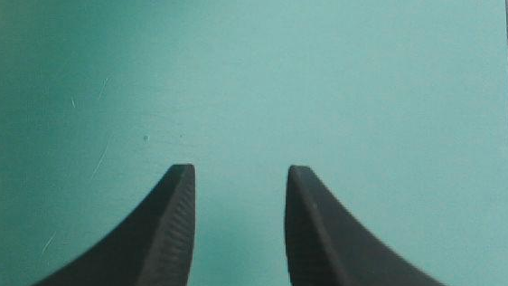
**What side-to-side motion aligns the claw with the teal-green cover at pixel (x=243, y=32)?**
From here, 5 mm to the right.

**how far in front of the tool tip is the teal-green cover at pixel (x=243, y=32), along the approach**
319 mm in the pointing direction.

